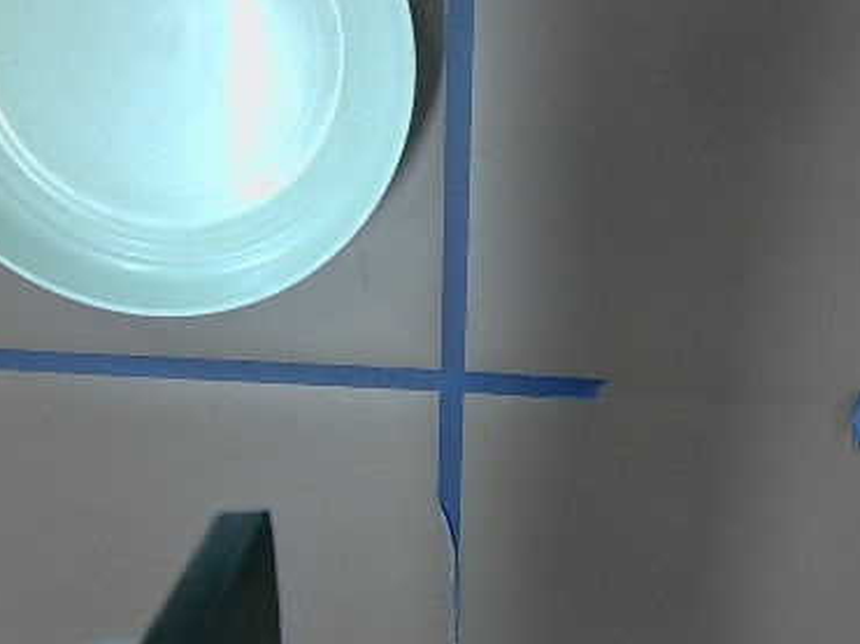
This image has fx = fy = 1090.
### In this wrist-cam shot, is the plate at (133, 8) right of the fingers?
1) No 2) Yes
1

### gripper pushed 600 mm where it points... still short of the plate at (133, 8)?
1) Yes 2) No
2

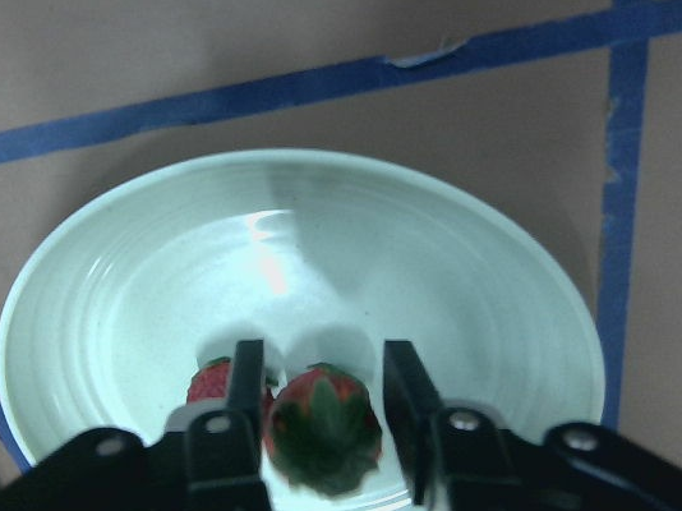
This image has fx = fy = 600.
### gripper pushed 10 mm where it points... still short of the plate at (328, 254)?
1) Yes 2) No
1

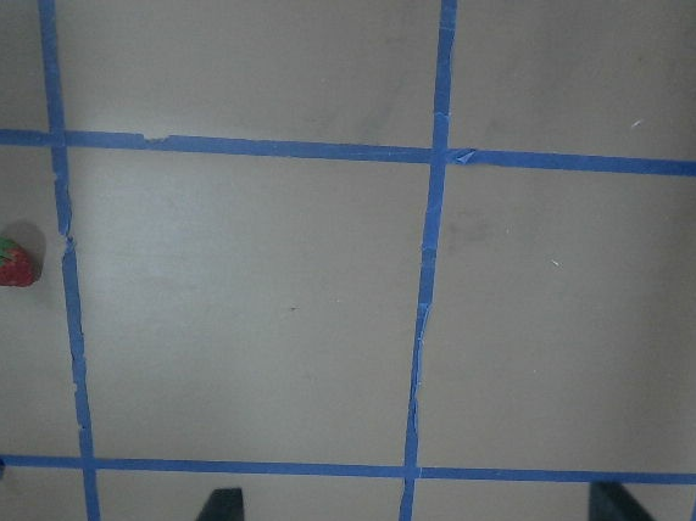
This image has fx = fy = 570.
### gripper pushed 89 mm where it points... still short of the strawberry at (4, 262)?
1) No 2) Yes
2

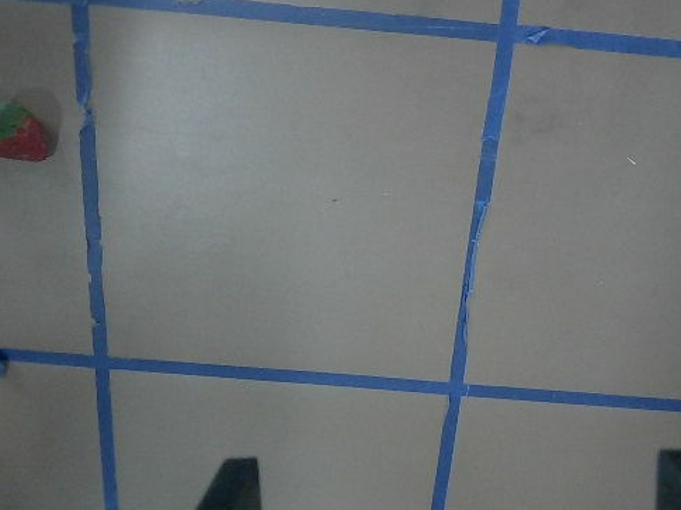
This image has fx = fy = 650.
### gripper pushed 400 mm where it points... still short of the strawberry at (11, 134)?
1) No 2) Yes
1

